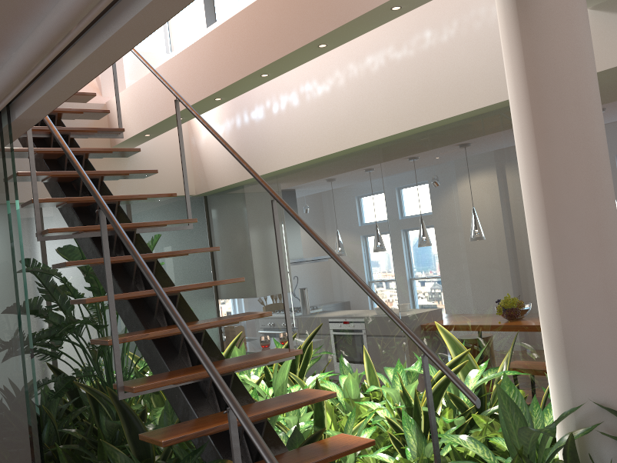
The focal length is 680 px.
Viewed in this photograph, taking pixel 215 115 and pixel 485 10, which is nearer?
pixel 485 10

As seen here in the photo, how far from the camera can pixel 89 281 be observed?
14.4 ft

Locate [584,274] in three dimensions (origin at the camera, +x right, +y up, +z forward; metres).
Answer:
(0.99, -0.16, 2.44)

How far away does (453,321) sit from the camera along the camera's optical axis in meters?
4.15

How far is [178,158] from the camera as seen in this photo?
6.22 m

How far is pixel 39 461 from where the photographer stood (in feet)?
8.92

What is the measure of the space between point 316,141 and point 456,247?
1343 mm

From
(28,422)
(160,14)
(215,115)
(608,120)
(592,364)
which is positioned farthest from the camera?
(608,120)

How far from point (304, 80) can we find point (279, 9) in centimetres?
111

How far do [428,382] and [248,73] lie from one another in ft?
7.83

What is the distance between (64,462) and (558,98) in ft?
9.19

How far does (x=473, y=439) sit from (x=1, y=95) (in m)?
2.17

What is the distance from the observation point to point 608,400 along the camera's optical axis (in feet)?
7.94

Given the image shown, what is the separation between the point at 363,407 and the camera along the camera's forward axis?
12.7ft

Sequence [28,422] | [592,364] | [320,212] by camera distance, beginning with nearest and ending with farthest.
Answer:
[592,364] < [28,422] < [320,212]

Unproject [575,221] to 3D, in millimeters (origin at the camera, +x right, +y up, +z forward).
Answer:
(964, 38, 2448)

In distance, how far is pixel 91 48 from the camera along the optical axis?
2.07 metres

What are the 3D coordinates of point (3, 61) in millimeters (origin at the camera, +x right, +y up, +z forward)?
(-1023, 569, 2283)

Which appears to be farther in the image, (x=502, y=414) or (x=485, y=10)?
(x=485, y=10)

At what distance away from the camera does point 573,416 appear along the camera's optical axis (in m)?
2.48

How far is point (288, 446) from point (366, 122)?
2291 millimetres

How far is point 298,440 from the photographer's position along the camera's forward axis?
9.26 ft

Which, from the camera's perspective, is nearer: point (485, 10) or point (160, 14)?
point (160, 14)
